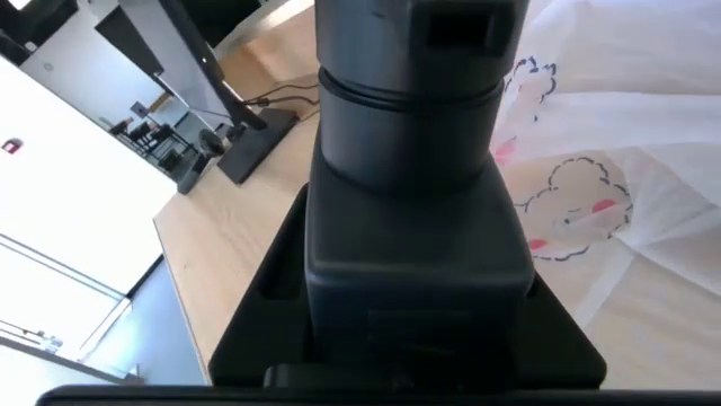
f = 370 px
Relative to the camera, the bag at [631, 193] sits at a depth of 20.8 cm.
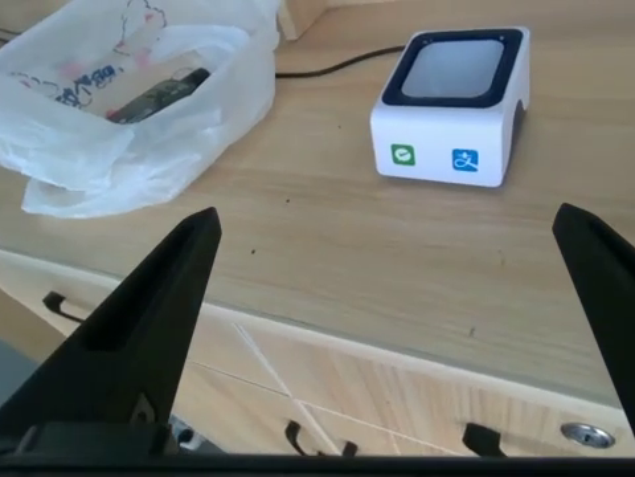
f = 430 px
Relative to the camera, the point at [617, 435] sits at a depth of 19.9 cm.
